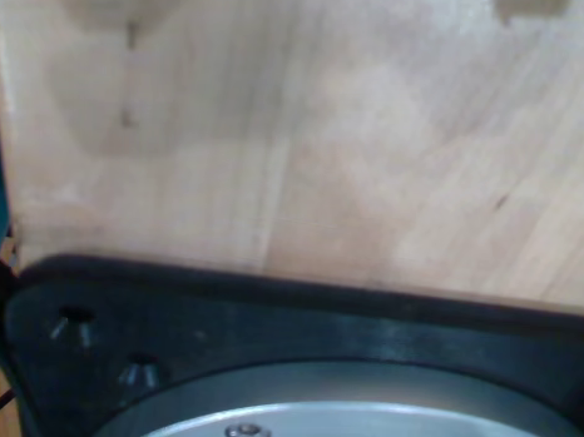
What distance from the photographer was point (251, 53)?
97 millimetres

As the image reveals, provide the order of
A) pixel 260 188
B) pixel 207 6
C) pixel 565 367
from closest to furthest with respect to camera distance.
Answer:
pixel 207 6, pixel 260 188, pixel 565 367

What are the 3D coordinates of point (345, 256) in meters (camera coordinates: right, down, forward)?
(0.009, 0.006, 0.125)

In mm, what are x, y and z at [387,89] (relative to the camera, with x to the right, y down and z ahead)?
(13, -17, 102)

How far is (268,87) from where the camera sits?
10.1cm

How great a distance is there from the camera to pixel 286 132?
0.107 meters

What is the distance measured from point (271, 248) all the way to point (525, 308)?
46mm

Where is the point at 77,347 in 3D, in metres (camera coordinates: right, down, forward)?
(-0.038, 0.023, 0.134)

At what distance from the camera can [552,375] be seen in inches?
5.51

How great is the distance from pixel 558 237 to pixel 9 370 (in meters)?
0.095

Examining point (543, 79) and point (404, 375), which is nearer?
point (543, 79)

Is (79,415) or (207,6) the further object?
(79,415)

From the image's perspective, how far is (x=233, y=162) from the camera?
110 millimetres

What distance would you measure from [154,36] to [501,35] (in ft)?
0.142

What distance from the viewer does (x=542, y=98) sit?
0.337ft

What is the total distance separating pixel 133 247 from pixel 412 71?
5.3cm

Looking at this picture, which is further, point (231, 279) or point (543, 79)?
point (231, 279)

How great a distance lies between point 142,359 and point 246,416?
2.1 cm

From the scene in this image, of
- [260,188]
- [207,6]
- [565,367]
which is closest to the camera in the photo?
[207,6]

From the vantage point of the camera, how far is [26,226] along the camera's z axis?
12.0 centimetres

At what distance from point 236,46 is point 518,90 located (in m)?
0.037

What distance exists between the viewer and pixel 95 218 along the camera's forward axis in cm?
11.9

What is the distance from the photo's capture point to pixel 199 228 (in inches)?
4.73
